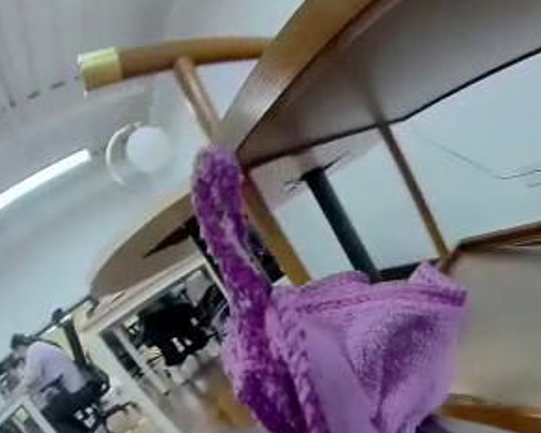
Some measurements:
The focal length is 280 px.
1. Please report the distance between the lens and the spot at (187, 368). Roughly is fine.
2.6 m.
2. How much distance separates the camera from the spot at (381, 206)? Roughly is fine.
1.5 m.
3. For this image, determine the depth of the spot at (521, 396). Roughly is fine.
0.1 m.
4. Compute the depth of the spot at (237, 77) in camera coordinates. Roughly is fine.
1.9 m.
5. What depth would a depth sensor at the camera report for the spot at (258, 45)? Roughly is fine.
0.3 m.
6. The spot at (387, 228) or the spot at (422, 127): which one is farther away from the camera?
The spot at (387, 228).
